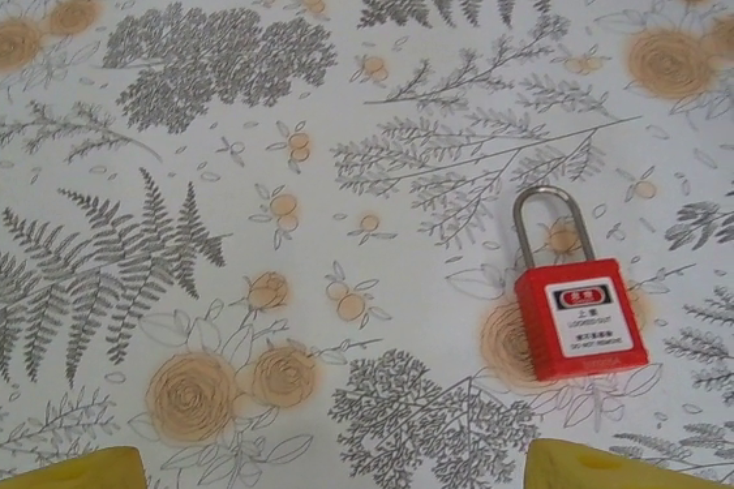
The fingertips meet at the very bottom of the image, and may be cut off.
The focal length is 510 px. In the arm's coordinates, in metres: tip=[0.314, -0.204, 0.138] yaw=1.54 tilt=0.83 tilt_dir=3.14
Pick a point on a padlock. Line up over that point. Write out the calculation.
Padlock: pixel (582, 327)
Going straight down, the gripper lands at: (339, 476)
Error right in the image ≈ 0.097 m
Error up in the image ≈ 0.053 m
Image right, in the arm's axes = (cos(yaw), sin(yaw)) = (cos(1.54), sin(1.54)) = (0.031, 1.000)
Image up, in the arm's axes = (-sin(yaw), cos(yaw)) = (-1.000, 0.031)
Move = error right × image right + error up × image up = 0.097 × (0.031, 1.000) + 0.053 × (-1.000, 0.031) = (-0.050, 0.099) m
Goal = tip + move = (0.314, -0.204) + (-0.050, 0.099) = (0.264, -0.105) m
Length of the move = √((-0.050)² + 0.099²) = 0.111 m
Lined up before the move (within 0.02 m)? 0.111 ≥ 0.02, so no
